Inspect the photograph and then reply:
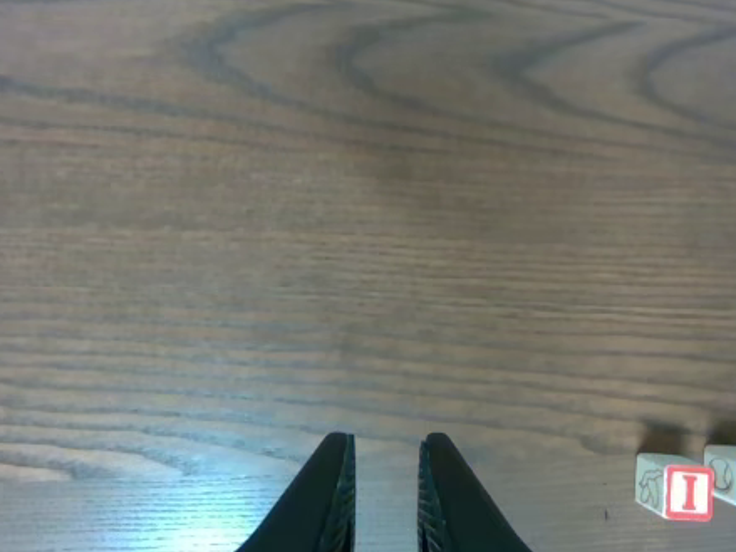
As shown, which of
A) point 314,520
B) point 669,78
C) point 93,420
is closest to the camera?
point 314,520

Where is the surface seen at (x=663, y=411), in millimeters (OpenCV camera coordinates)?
(188, 87, 341)

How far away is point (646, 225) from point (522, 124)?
0.344 feet

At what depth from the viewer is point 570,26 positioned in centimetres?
35.7

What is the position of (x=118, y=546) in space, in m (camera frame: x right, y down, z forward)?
(-0.140, 0.151, 0.309)

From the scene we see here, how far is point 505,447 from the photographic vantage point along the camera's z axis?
331mm

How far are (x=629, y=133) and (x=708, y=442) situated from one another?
20.7cm

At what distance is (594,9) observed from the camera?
0.360m

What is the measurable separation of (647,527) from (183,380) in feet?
0.978

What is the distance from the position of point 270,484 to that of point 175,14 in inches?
11.40

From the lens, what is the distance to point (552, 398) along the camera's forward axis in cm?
33.6

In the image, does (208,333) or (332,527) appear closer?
(332,527)

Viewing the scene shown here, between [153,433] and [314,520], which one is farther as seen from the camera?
[153,433]

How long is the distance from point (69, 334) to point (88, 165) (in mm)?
99

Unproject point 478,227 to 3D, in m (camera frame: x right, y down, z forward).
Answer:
(0.070, -0.031, 0.341)

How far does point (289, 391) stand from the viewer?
0.323 metres

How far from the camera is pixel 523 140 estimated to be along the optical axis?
0.348 meters

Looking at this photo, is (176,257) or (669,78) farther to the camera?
(669,78)

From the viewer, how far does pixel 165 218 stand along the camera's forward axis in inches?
12.79

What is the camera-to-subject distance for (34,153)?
1.054 ft

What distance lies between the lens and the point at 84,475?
1.017 feet

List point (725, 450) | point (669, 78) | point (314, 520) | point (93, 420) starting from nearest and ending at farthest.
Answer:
point (314, 520)
point (93, 420)
point (725, 450)
point (669, 78)

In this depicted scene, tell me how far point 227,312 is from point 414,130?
0.529 feet
